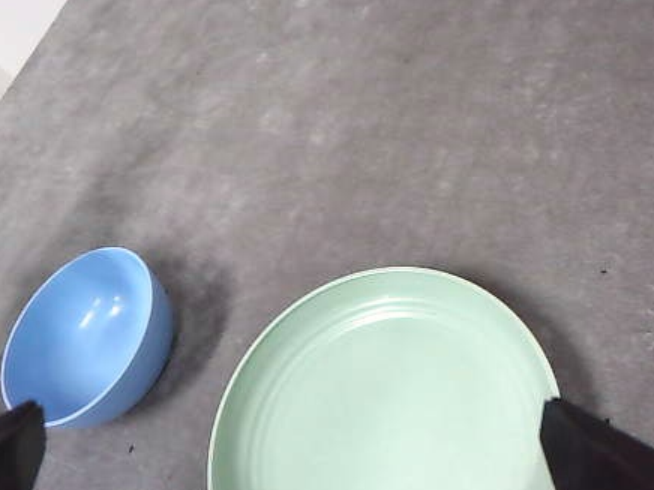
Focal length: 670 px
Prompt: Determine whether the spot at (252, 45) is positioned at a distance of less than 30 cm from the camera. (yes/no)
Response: no

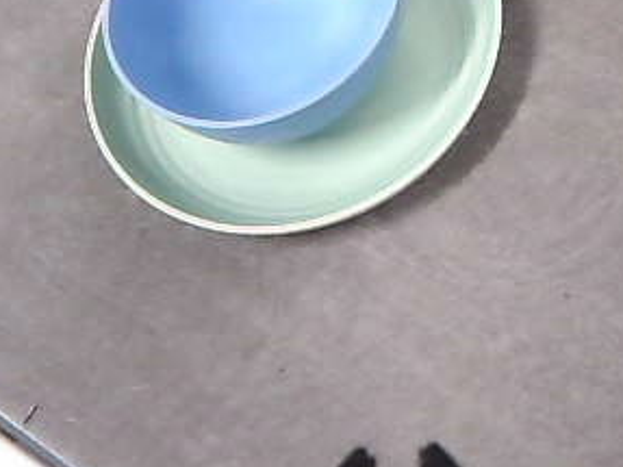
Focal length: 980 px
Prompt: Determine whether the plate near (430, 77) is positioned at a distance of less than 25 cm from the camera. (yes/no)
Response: no

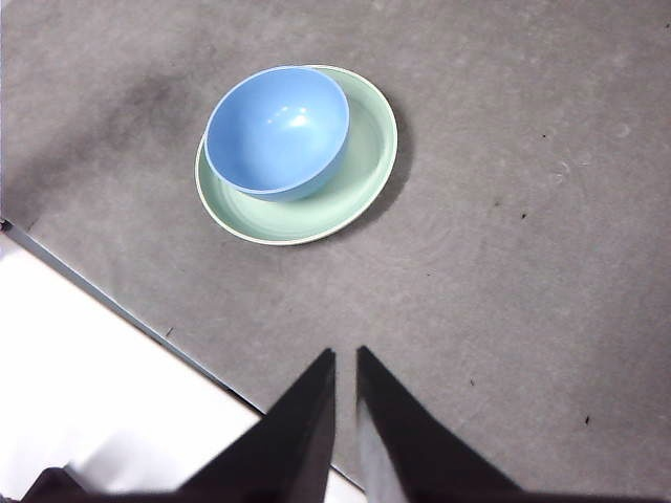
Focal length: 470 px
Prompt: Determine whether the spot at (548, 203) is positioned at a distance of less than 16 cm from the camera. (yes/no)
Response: no

